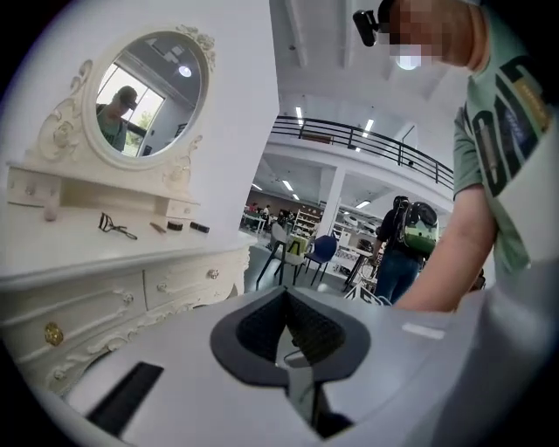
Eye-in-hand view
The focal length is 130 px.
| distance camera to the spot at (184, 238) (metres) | 0.314 |
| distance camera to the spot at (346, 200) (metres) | 4.446 |
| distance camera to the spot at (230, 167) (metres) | 0.850 |
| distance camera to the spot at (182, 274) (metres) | 0.278 |
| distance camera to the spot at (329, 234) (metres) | 2.769 |
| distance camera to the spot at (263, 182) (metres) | 5.235 |
